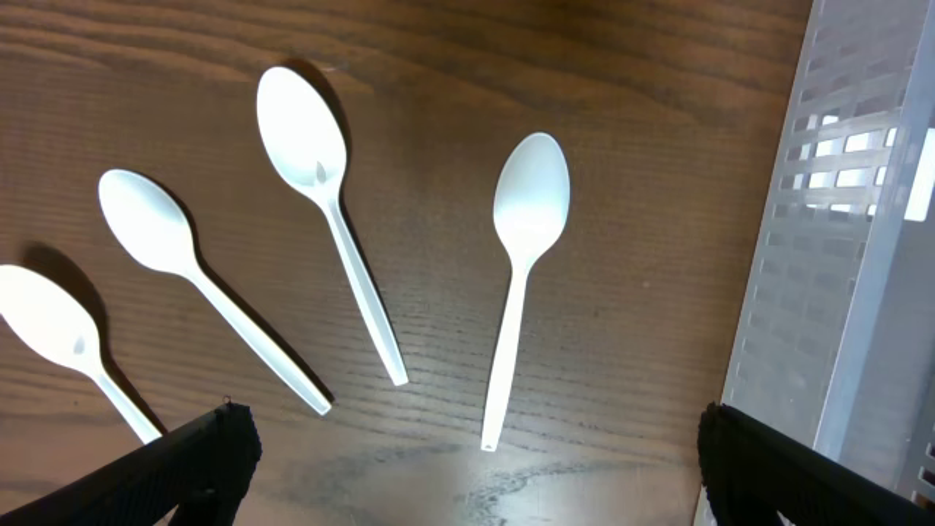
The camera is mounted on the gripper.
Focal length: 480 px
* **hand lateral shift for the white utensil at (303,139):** 8.2 cm to the left
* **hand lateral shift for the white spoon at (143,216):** 16.8 cm to the left
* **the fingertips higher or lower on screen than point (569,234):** lower
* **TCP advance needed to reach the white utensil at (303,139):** 16.4 cm
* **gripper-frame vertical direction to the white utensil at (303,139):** up
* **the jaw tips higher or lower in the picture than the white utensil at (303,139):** lower
